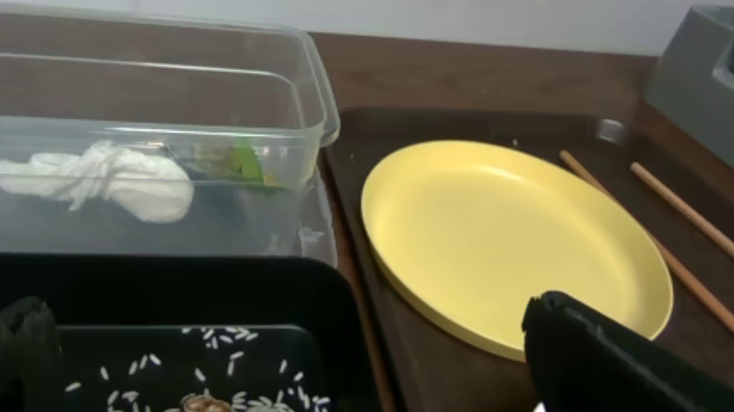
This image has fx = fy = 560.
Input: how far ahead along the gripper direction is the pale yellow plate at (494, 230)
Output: 228 mm
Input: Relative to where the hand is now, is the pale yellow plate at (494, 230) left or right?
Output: right
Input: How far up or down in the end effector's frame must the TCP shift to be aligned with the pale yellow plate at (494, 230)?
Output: down by 150 mm
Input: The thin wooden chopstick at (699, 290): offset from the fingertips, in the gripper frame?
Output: right by 254 mm, then down by 166 mm, then forward by 189 mm
